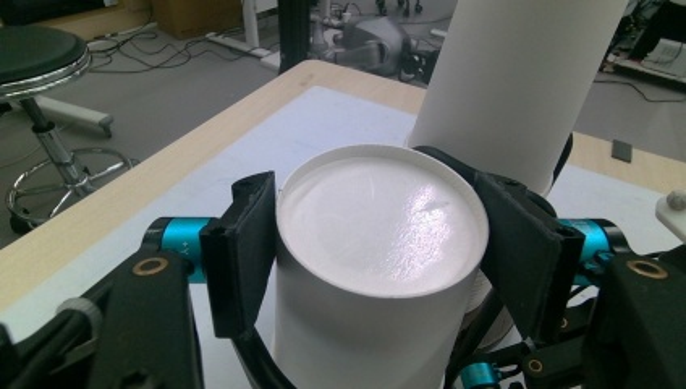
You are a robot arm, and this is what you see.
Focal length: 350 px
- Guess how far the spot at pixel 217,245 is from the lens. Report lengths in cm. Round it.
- Approximately 7 centimetres.
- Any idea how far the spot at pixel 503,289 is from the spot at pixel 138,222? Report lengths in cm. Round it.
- Approximately 28 centimetres.
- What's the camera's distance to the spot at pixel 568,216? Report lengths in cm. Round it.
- Approximately 32 centimetres.
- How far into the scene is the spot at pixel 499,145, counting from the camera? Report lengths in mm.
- Approximately 138 millimetres.
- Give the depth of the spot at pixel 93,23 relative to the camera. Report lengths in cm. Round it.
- Approximately 208 centimetres.
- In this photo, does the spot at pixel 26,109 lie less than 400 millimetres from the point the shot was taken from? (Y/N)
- N.
